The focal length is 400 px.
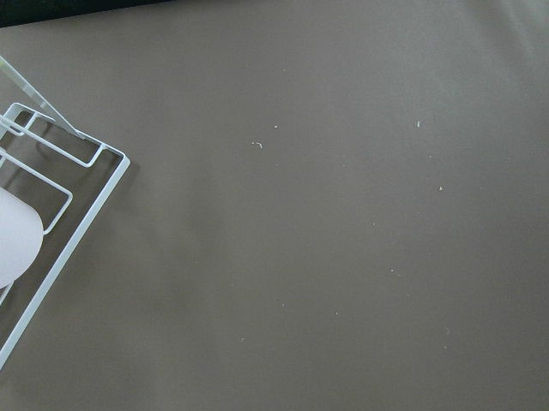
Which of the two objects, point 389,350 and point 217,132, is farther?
point 217,132

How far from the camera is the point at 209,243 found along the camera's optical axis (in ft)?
1.22

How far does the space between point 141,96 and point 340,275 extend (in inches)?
10.68

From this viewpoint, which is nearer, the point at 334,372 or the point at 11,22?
the point at 334,372

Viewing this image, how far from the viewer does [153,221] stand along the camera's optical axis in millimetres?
377

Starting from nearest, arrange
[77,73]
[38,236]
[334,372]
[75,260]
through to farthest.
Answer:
[38,236], [334,372], [75,260], [77,73]

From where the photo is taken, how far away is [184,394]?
1.100ft

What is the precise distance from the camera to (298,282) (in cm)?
36.4

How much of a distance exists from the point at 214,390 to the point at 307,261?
0.448 ft

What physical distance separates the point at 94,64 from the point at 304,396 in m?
0.39

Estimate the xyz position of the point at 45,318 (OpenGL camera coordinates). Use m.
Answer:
(-0.202, -0.098, -0.350)

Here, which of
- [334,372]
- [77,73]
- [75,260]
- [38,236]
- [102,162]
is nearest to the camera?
[38,236]

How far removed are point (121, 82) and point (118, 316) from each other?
0.780 ft

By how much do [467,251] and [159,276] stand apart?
0.29 m

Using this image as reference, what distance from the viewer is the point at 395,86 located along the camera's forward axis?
1.389 ft

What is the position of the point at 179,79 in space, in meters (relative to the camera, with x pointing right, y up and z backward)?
(-0.100, 0.136, -0.420)

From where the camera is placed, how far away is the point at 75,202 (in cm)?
37.9

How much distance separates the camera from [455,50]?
17.23 inches

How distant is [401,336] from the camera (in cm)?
35.2

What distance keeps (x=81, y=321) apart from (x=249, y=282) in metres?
0.15

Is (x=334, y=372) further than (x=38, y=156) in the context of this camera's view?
No

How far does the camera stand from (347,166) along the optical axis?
397 mm

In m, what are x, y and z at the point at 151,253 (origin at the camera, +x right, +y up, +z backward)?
(-0.114, -0.043, -0.368)
